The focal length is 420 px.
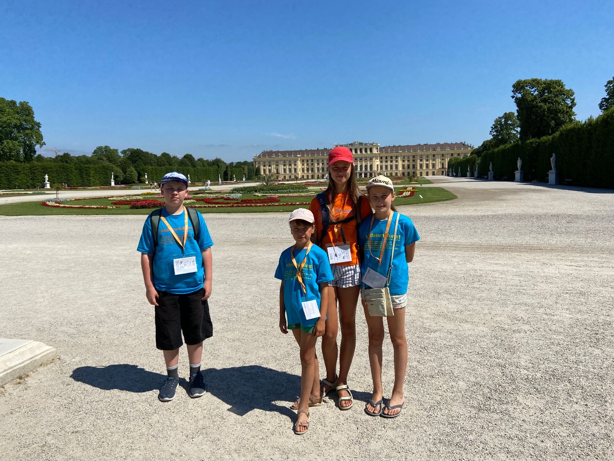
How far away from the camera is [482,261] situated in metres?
7.25

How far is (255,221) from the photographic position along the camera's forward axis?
13.6 metres

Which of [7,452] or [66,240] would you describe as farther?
[66,240]

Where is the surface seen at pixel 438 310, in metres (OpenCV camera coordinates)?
(1.51, 0.92, 4.79)

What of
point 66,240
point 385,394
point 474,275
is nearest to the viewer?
point 385,394

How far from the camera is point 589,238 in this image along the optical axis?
877 centimetres

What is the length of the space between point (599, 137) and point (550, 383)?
2671 centimetres

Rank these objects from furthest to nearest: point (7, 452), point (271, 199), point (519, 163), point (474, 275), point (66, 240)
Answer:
point (519, 163) → point (271, 199) → point (66, 240) → point (474, 275) → point (7, 452)

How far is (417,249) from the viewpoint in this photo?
8484 mm

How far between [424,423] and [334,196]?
158 cm

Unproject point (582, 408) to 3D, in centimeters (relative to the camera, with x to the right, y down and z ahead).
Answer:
(180, 116, 272)

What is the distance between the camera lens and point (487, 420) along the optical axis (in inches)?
104

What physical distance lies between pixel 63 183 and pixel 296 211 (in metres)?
53.6

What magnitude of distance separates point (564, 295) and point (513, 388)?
9.07 feet

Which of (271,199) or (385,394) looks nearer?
(385,394)

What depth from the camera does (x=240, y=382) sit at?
327 centimetres

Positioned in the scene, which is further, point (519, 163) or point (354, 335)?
point (519, 163)

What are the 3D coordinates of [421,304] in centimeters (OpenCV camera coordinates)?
(138, 89, 505)

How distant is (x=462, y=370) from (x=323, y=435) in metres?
1.37

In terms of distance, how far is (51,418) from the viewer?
9.11 feet

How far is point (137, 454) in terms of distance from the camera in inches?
94.7

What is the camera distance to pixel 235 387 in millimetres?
3180

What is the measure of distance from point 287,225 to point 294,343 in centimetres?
860
